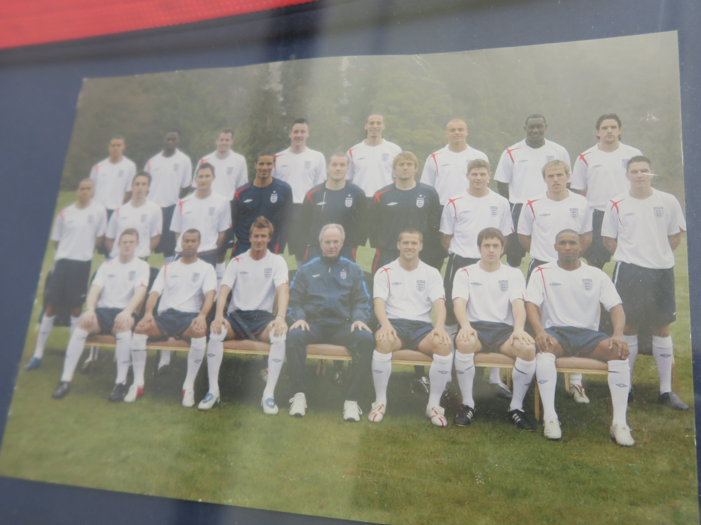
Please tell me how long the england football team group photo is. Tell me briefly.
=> 273 millimeters.
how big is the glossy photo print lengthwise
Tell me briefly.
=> Roughly 280 millimeters at its longest.
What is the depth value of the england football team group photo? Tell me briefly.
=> 238 millimeters.
